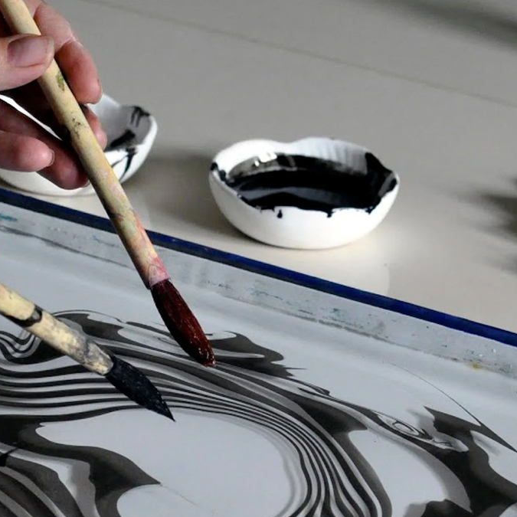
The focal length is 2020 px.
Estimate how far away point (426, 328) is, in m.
0.88
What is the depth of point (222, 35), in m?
1.21
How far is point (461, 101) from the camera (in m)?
1.13
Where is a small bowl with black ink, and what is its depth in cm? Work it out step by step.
Location: (302, 190)
Edges: (209, 183), (395, 195)
Span in the image = √((395 - 209)² + (195 - 183)²) = 186 px
True span ≈ 9.2 cm
Distance = focal length × true span / span in the image = 2020 × 9.2 / 186 = 99.9 cm
